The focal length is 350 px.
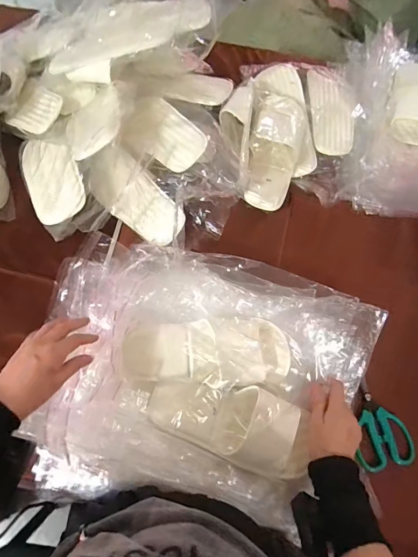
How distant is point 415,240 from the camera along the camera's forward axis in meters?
0.67

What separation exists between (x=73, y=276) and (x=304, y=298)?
1.206 feet

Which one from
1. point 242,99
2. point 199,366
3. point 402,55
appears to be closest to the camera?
point 199,366

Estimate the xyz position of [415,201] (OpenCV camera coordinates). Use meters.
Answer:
(0.398, -0.148, 0.684)

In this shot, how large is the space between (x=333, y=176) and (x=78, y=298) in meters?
0.52

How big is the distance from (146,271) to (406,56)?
799mm

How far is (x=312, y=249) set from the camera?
72.6 centimetres

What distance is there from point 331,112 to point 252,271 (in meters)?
0.39

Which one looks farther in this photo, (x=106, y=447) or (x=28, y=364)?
(x=106, y=447)

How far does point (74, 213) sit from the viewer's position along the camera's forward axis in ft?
1.86

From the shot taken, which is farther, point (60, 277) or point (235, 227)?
point (235, 227)

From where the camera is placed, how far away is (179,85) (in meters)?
0.72

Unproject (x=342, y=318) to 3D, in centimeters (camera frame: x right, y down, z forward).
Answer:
(20.5, 6.1, 54.1)

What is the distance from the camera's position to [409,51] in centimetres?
83.9

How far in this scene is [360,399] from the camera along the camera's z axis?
0.55 metres

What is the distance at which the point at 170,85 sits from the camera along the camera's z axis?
2.331 feet

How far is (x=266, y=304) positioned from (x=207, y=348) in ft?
0.38

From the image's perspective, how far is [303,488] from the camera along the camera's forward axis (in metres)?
0.47

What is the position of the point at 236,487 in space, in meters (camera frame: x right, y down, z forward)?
(0.037, 0.278, 0.459)

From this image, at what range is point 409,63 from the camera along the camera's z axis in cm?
83.5

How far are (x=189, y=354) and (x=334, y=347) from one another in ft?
0.73

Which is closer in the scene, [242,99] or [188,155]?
[188,155]

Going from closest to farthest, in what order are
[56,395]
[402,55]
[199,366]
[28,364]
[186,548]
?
[186,548], [28,364], [56,395], [199,366], [402,55]
